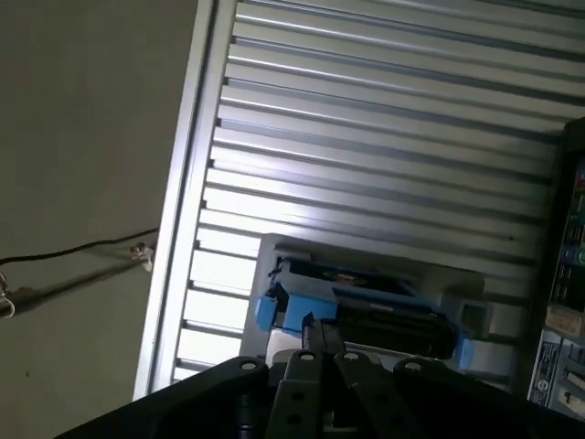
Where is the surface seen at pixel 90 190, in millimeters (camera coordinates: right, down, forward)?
(-632, -107, 1130)

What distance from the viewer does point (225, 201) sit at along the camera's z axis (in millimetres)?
350

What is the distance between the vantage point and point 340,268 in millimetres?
316

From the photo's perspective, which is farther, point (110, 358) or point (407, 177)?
point (110, 358)

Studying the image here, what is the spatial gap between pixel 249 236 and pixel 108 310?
99.0 cm

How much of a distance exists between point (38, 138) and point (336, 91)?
1166 mm

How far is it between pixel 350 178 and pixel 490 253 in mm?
153

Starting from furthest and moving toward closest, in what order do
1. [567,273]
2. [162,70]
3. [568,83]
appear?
[162,70] > [568,83] > [567,273]

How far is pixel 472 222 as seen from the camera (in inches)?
13.60

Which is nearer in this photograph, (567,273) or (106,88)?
(567,273)

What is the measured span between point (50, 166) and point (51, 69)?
307 mm

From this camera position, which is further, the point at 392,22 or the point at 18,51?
the point at 18,51

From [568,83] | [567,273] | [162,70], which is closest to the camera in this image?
[567,273]

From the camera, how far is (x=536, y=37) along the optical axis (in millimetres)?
339

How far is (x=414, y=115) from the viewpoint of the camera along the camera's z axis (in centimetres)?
34.4

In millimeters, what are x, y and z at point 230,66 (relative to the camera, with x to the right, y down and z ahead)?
(-59, -153, 348)

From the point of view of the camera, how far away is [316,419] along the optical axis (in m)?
0.083

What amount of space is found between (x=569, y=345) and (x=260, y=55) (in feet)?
1.231

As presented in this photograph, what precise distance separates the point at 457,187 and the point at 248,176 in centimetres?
20.1

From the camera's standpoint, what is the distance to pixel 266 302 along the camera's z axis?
19.0 centimetres

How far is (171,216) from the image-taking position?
34.8 cm

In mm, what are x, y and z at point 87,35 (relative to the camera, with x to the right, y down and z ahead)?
(-647, -598, 1130)

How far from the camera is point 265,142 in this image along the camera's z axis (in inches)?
13.72
